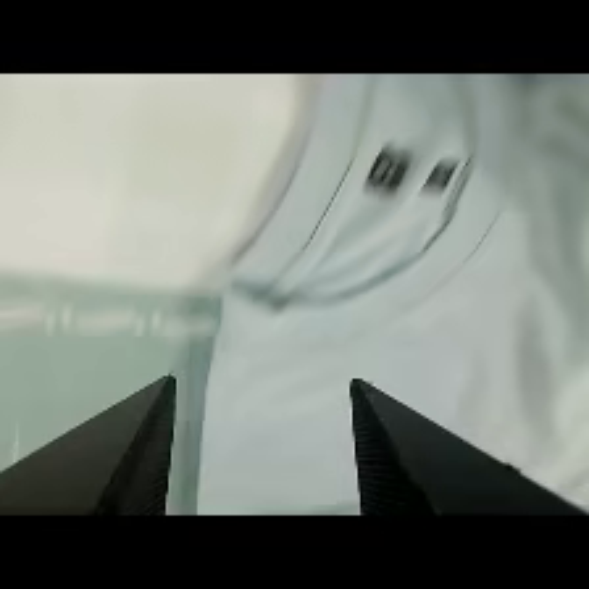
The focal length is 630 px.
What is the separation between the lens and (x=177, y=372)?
0.273 metres

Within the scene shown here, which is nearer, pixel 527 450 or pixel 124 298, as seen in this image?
pixel 124 298

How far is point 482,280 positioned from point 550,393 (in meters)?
0.115

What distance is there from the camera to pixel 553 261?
0.329m

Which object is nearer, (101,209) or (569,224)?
(101,209)

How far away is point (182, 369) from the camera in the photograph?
273 mm

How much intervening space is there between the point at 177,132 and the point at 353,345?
0.445 ft

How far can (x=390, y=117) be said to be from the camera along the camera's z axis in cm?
24.8

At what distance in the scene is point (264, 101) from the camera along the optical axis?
0.227 meters

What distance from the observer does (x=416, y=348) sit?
0.322 metres

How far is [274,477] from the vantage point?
32.8 centimetres

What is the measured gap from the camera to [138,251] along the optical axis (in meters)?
0.240

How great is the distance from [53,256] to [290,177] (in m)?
0.094

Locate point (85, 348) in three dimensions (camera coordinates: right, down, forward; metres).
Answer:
(-0.075, 0.017, 0.251)

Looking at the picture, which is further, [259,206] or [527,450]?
[527,450]

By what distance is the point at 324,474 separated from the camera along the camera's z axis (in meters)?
0.342

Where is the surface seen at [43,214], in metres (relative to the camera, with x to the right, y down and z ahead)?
(-0.080, -0.031, 0.219)

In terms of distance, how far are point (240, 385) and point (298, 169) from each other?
0.102m

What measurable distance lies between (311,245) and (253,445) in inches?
4.21

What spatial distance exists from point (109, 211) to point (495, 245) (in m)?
0.186

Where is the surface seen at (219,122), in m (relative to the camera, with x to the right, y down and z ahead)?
(-0.020, -0.065, 0.225)
